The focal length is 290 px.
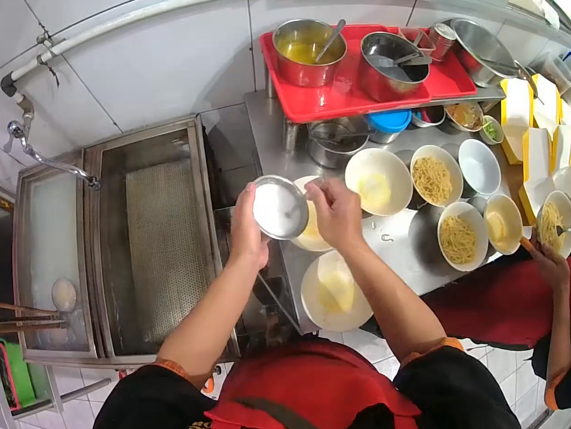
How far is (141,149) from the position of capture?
72.3 centimetres

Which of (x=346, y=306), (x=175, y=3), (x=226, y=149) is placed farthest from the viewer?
(x=226, y=149)

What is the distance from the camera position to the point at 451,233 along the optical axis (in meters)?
0.575

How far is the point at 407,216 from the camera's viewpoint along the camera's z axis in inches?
24.69

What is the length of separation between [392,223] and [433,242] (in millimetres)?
124

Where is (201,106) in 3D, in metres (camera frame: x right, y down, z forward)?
(-0.220, -0.286, 0.696)

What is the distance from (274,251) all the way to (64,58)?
27.31 inches

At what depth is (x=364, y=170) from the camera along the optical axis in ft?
2.059

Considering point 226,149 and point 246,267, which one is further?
point 226,149

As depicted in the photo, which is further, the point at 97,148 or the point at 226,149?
the point at 226,149

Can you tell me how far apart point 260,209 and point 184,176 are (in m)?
0.390

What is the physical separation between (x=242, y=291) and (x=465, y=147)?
0.657 m

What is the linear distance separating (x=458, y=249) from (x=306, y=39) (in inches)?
22.28

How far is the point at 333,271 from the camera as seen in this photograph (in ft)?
1.857

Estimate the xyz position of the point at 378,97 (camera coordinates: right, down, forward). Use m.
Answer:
(0.192, -0.231, 0.517)

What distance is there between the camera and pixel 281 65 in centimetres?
51.8

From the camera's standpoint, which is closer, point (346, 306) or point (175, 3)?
point (175, 3)

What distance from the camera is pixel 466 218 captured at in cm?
59.7

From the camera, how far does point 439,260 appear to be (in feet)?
2.001

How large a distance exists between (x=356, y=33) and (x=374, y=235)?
0.459 meters

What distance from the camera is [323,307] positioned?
0.544 metres

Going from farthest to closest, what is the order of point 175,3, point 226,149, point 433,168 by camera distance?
point 226,149 → point 433,168 → point 175,3

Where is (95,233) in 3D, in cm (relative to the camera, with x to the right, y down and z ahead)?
(-45.7, 5.2, 58.0)
